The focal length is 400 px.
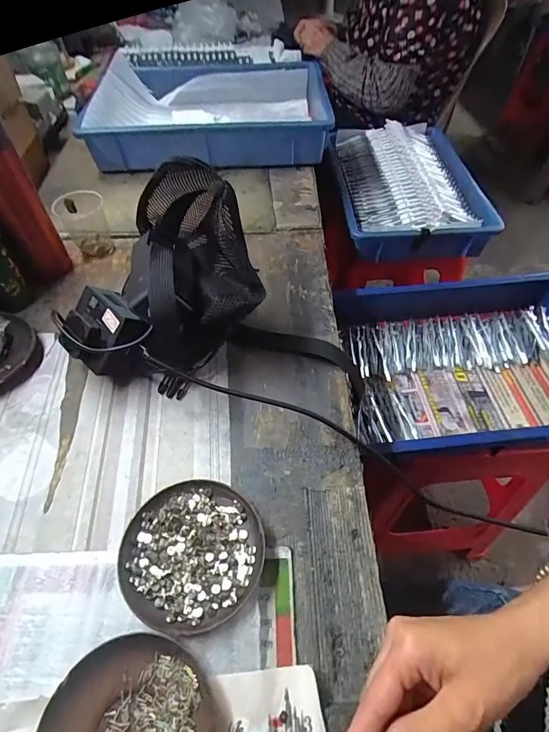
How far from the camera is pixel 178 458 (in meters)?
0.397

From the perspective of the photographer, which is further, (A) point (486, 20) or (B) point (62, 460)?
(A) point (486, 20)

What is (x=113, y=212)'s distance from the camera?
0.645 m

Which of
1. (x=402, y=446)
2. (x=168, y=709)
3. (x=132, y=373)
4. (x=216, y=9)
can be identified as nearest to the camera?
(x=168, y=709)

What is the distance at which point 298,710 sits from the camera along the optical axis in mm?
278

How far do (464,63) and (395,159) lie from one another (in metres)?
0.499

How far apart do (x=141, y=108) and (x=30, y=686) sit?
883mm

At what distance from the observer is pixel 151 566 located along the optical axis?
1.066ft

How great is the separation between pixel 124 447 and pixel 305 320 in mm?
254

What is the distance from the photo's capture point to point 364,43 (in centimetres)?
90.2

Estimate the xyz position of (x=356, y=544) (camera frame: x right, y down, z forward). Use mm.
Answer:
(71, 155, 347)

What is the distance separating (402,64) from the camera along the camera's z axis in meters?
0.889

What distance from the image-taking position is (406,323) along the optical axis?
2.234ft

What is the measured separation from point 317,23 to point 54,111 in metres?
0.645

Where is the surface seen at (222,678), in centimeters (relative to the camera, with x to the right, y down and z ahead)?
(-3.7, 22.5, 28.7)

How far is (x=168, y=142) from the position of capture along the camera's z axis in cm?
63.6

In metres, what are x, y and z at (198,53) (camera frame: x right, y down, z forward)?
(-0.174, -0.711, 0.908)

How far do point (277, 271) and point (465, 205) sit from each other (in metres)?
0.498

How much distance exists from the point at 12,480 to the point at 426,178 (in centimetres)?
84.7

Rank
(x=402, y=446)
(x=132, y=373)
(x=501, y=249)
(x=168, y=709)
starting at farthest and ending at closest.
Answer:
(x=501, y=249), (x=402, y=446), (x=132, y=373), (x=168, y=709)

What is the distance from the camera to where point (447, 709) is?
22.4 cm

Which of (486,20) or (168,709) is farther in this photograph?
(486,20)

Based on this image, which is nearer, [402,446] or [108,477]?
[108,477]
